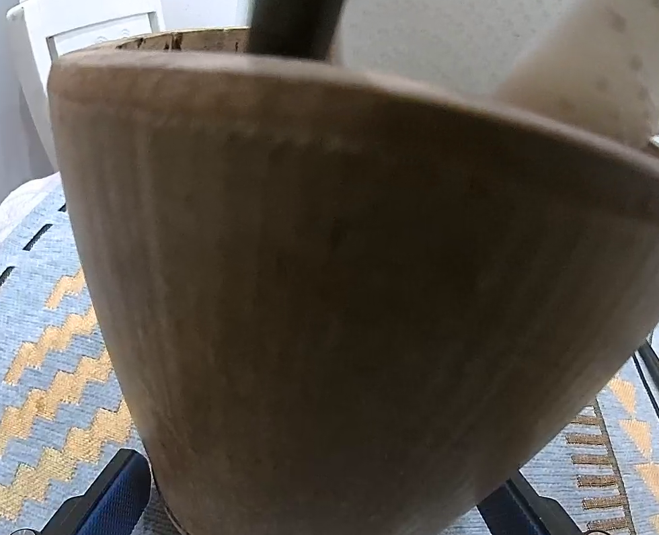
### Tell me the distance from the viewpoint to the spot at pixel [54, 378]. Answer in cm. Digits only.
15.6

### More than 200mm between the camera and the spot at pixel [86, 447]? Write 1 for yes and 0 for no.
0

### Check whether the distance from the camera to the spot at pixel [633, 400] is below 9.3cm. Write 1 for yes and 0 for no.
0

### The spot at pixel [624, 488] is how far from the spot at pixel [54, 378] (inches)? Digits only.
11.7

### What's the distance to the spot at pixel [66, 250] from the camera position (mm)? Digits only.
224

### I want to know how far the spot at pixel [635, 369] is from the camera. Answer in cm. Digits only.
23.7

